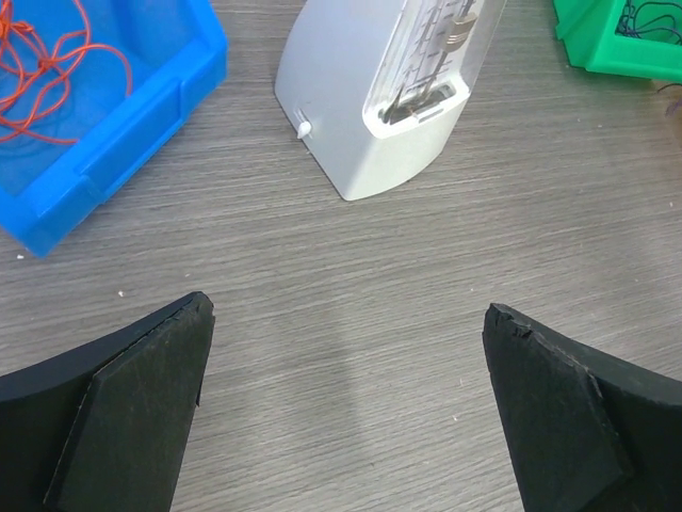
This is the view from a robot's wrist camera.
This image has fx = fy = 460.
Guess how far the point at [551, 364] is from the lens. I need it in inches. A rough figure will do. I'd estimate 4 inches.
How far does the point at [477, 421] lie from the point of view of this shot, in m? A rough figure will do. Roughly 0.28 meters.
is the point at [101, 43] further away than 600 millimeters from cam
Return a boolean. False
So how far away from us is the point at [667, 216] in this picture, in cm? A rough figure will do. 38 centimeters, roughly.
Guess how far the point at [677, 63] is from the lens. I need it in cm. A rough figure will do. Looks like 39 centimeters.
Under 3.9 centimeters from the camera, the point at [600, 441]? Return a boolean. False
